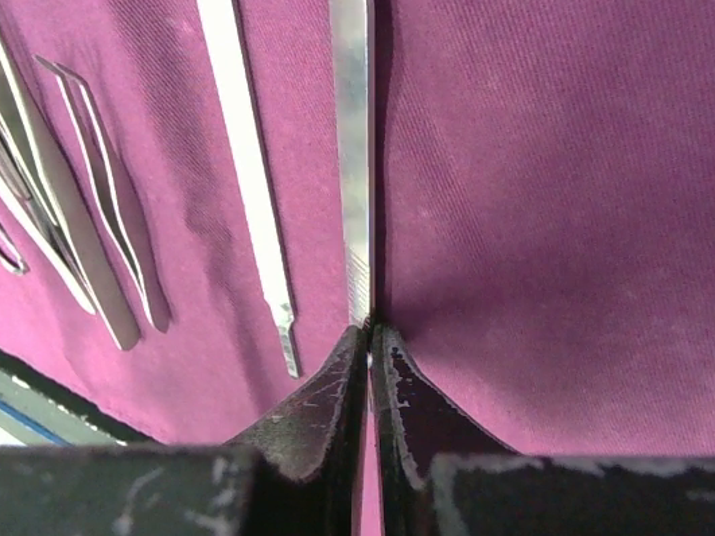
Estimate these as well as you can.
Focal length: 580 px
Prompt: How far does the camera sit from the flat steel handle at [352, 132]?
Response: 110mm.

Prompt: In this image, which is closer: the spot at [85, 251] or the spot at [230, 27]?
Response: The spot at [230, 27].

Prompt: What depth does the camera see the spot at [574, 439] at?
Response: 131mm.

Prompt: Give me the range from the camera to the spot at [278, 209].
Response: 139mm.

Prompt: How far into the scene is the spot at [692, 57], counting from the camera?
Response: 73mm.

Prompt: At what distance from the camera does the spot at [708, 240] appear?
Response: 87mm.

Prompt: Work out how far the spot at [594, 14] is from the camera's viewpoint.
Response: 77mm.

